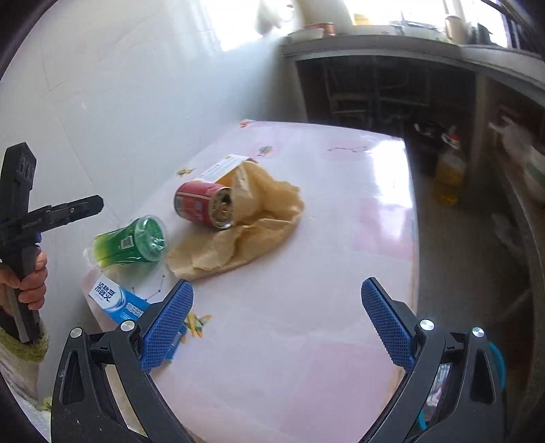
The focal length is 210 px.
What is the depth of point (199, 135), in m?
0.621
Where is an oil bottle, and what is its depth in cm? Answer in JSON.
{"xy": [448, 177], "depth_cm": 72.7}
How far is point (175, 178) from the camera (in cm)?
50.1
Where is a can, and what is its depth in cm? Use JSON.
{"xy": [204, 204], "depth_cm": 26.5}
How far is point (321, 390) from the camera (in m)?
0.131
